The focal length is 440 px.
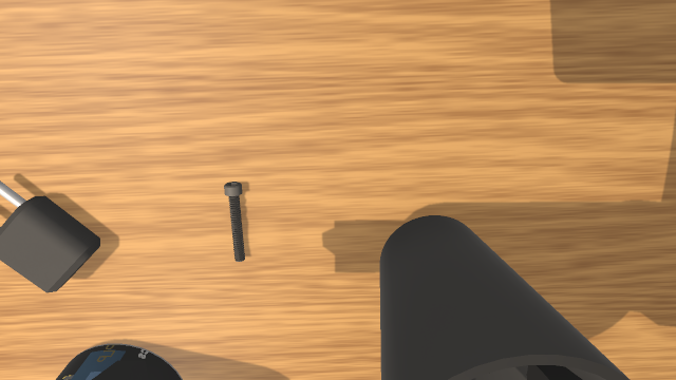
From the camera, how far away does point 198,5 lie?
17.3cm

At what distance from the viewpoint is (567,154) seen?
0.644 ft

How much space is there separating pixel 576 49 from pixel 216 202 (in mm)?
168

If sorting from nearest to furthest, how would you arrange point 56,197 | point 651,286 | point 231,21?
point 231,21
point 56,197
point 651,286

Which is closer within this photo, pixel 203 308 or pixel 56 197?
pixel 56 197

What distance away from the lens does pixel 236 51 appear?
0.179m

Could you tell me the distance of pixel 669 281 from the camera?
21.9 cm

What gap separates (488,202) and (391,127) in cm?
5.9

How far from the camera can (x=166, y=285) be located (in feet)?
0.707

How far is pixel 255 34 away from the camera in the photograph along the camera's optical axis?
17.7cm

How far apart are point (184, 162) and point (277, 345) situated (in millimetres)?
106

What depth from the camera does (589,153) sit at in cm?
19.6

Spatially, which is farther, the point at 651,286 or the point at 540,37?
the point at 651,286

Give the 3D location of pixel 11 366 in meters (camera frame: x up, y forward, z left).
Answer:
(-0.093, 0.230, 0.172)

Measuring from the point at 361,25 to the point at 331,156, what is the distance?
2.20 inches

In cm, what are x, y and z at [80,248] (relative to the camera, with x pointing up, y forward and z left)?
(-2.6, 19.1, 11.2)

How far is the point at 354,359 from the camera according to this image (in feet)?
0.763
